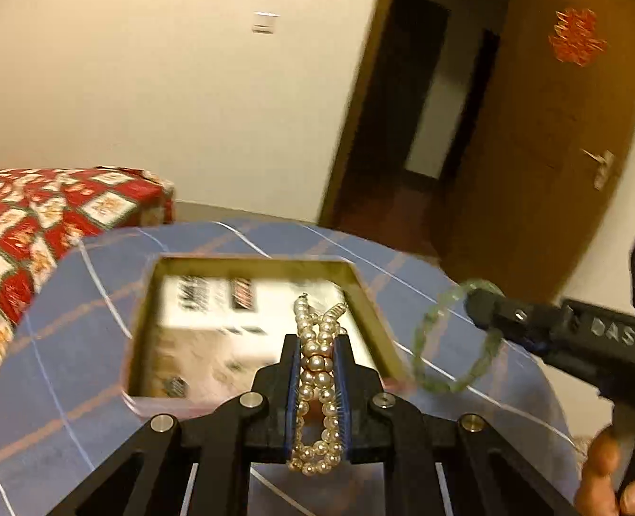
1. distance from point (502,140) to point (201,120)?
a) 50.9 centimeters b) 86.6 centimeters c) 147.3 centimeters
c
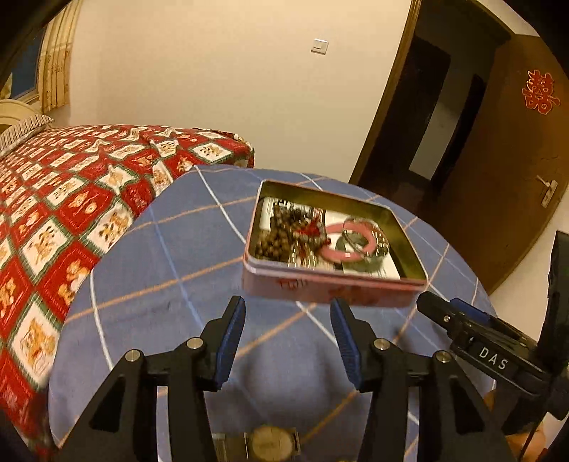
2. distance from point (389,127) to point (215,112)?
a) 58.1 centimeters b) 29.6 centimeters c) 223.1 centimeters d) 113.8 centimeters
c
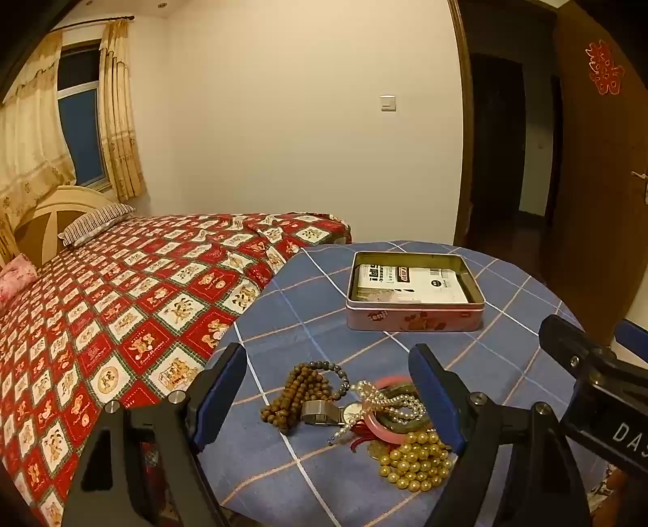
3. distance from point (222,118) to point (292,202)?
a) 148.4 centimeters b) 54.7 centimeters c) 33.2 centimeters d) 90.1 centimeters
d
